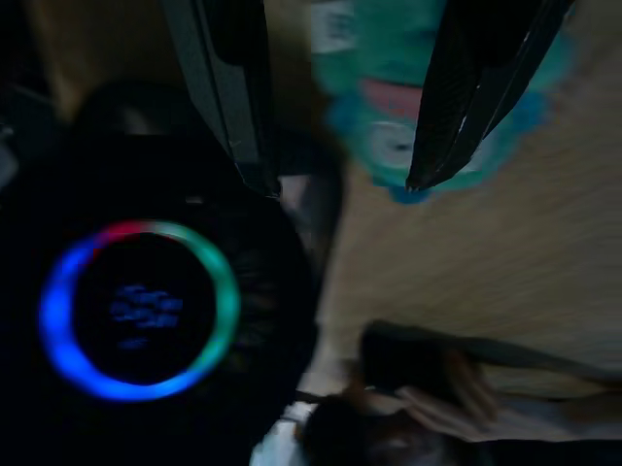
Of the spot at (511, 424) and the spot at (441, 177), the one sitting further away is the spot at (511, 424).
The difference in camera distance, the spot at (396, 57) minus the spot at (245, 73), is 2.6 in.
The z-distance from the camera to the spot at (383, 152) is 6.6 in.
Taking depth into account, the spot at (383, 152) and the spot at (396, 57) are 1.7 in apart.
